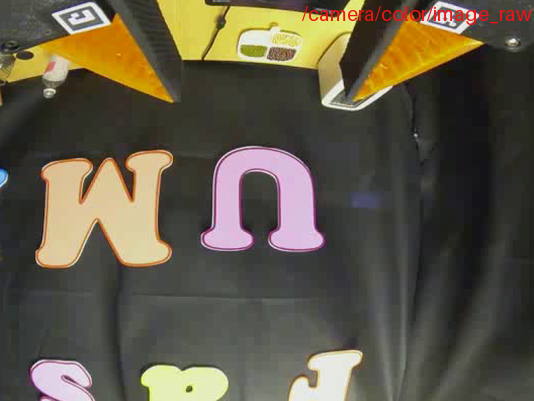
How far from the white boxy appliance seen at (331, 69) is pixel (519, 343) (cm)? 86.9 cm
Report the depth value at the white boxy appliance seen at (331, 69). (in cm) 71.7 cm
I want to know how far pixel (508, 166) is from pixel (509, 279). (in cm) 30.3 cm
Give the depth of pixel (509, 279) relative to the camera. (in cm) 58.2 cm
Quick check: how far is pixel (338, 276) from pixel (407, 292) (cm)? 24.7 cm
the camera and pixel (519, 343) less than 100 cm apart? Yes
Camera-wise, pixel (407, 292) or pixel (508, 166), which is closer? Pixel (508, 166)
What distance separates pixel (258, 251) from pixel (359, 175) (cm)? 35.8 cm
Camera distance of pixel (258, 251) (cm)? 74.2 cm
